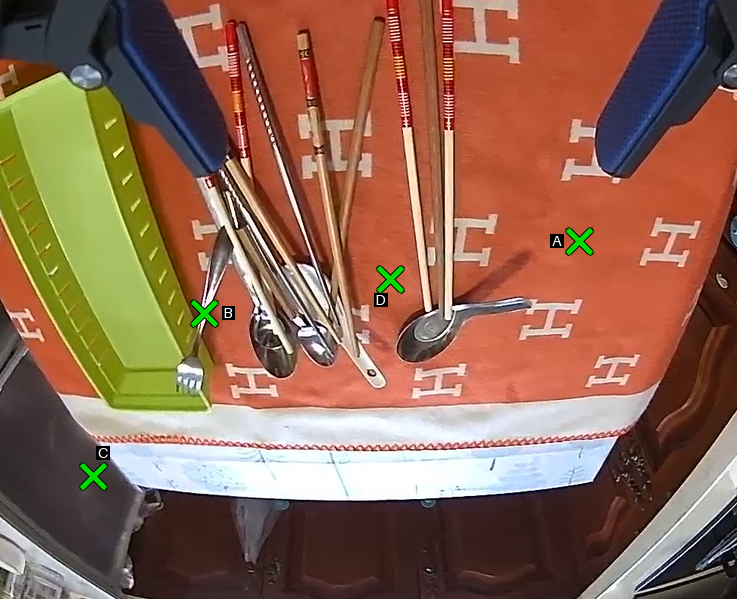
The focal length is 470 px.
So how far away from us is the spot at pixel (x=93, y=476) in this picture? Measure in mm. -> 874
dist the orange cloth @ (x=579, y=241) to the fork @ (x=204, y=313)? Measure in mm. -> 297
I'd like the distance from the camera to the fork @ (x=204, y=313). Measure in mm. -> 360
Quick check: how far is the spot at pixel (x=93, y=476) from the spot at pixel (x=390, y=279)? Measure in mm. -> 932
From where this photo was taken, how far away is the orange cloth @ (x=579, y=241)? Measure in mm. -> 322
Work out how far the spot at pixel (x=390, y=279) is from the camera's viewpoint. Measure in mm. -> 350
